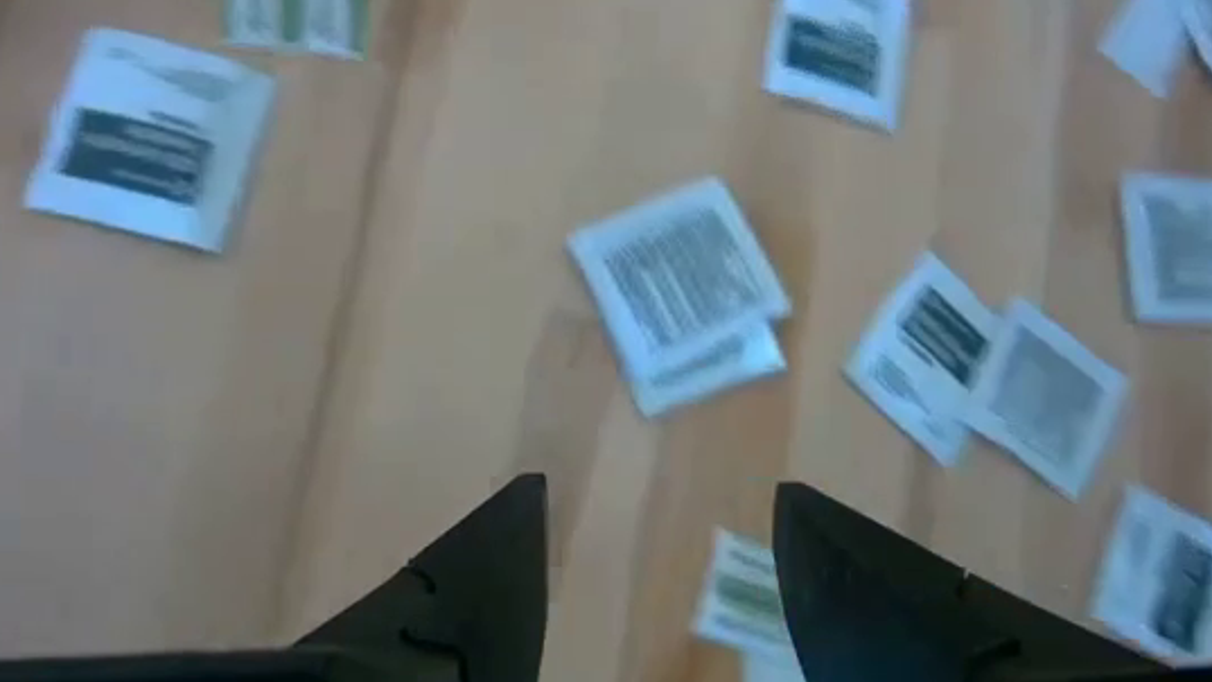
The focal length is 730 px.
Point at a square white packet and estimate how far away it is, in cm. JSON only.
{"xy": [1188, 260], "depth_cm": 27.6}
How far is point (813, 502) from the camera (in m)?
0.097
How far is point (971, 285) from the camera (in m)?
0.256
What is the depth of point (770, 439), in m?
0.233
